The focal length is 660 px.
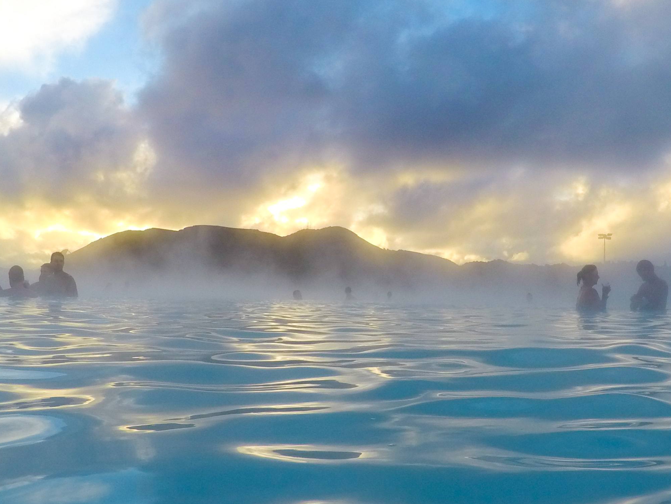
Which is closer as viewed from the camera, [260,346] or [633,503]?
[633,503]

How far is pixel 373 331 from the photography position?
862 centimetres

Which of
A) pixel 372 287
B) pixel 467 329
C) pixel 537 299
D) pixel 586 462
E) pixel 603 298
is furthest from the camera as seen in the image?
pixel 372 287

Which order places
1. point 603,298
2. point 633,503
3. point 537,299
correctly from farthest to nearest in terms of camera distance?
point 537,299
point 603,298
point 633,503

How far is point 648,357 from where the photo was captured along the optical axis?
490 centimetres

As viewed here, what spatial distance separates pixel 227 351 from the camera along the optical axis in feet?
19.2

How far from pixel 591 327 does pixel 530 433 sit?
6.46 m

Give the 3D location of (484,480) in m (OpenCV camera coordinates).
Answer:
(0.44, 0.67, 1.88)

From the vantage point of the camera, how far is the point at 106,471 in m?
2.13

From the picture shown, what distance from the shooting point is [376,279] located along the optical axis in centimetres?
7297

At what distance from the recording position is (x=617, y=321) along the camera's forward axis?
9590 mm

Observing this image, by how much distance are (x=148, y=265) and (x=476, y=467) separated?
84585 mm

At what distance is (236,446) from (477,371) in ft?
7.69

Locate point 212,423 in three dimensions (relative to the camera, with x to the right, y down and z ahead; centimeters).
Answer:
(-49, 71, 282)

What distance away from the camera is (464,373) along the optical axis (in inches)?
168

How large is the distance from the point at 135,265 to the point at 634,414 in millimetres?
84324

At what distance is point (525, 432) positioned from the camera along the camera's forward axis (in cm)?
248

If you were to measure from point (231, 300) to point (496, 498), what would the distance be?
82.5 feet

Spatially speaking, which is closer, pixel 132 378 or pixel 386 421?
pixel 386 421

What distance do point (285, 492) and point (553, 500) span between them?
735mm

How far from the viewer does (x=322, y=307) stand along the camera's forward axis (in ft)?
61.1

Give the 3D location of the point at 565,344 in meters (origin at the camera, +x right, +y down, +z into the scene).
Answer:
(2.19, 0.87, 5.99)

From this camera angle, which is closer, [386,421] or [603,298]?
[386,421]
